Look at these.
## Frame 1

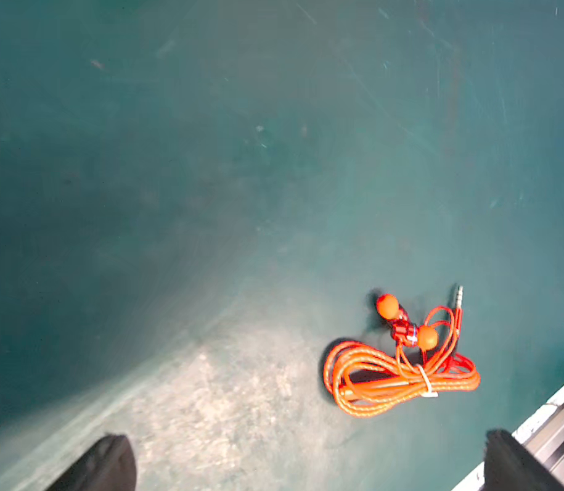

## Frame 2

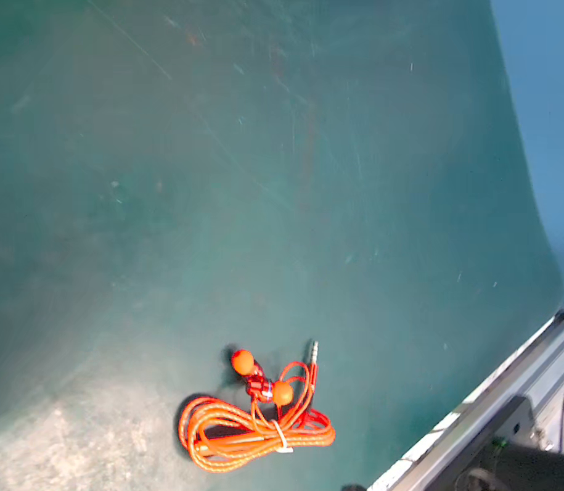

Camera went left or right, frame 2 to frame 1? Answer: Left.
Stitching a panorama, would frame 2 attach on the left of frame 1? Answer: No.
